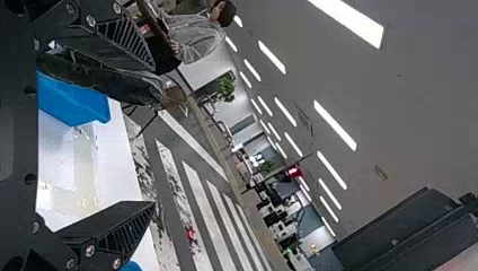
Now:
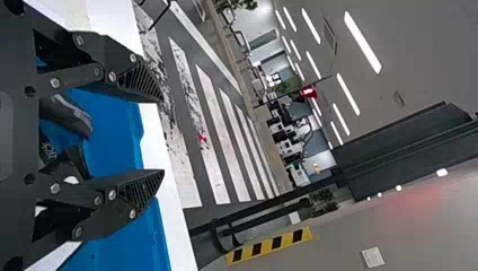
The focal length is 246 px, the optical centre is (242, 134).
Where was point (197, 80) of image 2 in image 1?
[184, 176]
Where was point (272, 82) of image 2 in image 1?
[256, 163]
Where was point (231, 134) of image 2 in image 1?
[222, 228]
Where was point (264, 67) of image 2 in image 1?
[246, 149]
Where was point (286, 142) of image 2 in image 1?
[279, 225]
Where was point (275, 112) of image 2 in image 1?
[263, 193]
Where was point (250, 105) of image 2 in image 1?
[238, 191]
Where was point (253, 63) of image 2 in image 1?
[235, 147]
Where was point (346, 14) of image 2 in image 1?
[315, 102]
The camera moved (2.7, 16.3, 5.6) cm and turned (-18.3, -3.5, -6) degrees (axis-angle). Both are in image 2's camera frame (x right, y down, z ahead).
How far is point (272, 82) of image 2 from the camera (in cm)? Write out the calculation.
Same point in image 1: (256, 163)
Lens distortion: small
With the camera's turn undone = (256, 163) rotated by (18.3, 3.5, 6) degrees = (273, 86)
Parallax in y = 86 - 82 = 4 px, too small to triangulate
Depth by eye ≈ 726.3 cm
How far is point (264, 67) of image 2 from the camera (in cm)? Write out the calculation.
Same point in image 1: (246, 149)
Lens distortion: small
With the camera's turn undone = (246, 149) rotated by (18.3, 3.5, 6) degrees = (264, 70)
Parallax in y = 70 - 67 = 3 px, too small to triangulate
Depth by eye ≈ 733.1 cm
